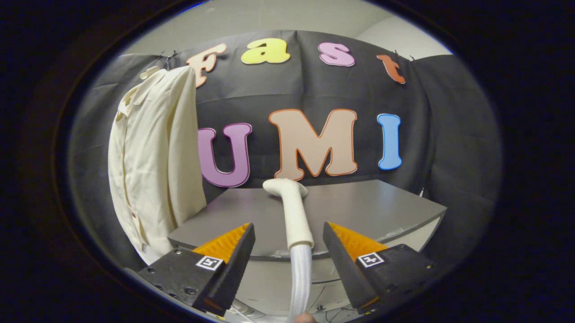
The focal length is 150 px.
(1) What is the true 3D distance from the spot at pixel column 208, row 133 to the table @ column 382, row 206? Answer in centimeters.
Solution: 66.0
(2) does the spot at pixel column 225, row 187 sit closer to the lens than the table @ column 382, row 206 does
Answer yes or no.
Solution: No.
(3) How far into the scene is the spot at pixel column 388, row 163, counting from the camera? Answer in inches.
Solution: 23.5
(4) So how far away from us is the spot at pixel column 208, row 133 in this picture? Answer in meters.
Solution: 0.536
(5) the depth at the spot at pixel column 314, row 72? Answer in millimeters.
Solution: 514
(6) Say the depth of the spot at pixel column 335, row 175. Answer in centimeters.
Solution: 59.6
